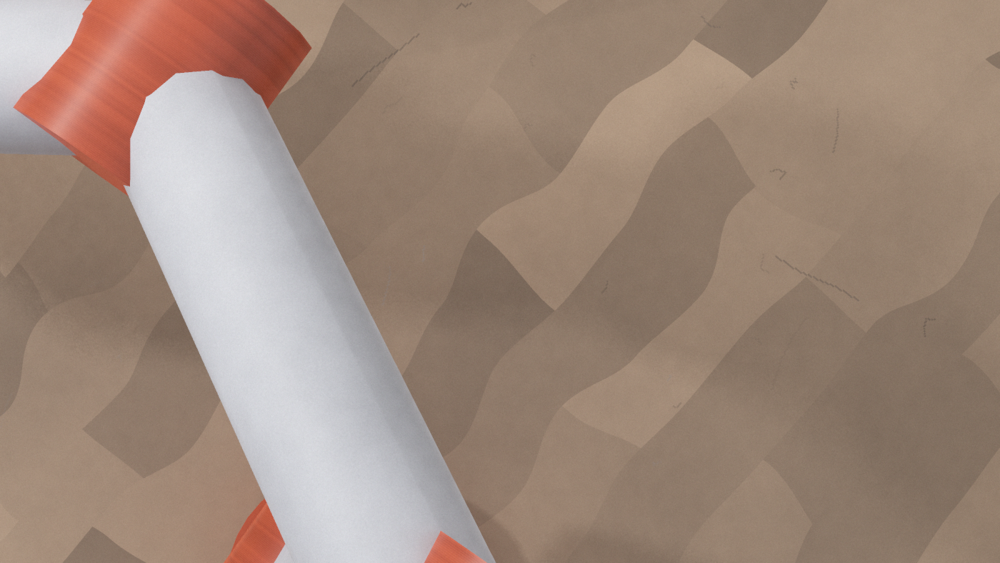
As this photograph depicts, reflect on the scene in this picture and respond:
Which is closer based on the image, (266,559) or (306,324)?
(306,324)

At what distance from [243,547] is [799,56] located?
13.53 inches

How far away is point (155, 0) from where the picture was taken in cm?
86.2

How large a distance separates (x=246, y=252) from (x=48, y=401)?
0.969 ft

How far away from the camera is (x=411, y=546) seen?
75.3cm

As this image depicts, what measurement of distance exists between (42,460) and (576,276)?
0.811 ft

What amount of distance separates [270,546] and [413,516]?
0.186 m

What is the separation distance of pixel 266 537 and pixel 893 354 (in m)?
0.305

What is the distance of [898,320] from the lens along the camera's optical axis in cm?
108.4

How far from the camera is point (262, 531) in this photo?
0.943 metres

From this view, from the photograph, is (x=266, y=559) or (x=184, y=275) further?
(x=266, y=559)

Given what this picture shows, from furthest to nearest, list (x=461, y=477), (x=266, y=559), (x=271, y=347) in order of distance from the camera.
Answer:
(x=461, y=477) → (x=266, y=559) → (x=271, y=347)

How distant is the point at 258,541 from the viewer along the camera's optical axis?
942 mm

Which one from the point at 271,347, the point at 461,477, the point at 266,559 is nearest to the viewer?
the point at 271,347

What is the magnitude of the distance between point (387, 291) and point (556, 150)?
0.098 m

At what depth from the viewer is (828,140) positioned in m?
1.094

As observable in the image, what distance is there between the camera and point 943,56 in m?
1.099

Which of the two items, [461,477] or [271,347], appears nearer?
[271,347]

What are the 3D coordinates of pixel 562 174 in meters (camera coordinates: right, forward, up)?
(0.028, 1.093, 0.047)

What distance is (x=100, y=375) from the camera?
3.555 ft

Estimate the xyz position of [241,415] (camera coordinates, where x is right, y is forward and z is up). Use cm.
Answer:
(-8.4, 80.2, -4.4)

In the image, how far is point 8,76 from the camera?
877mm

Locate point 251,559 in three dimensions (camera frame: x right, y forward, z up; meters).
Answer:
(-0.094, 0.938, -0.106)
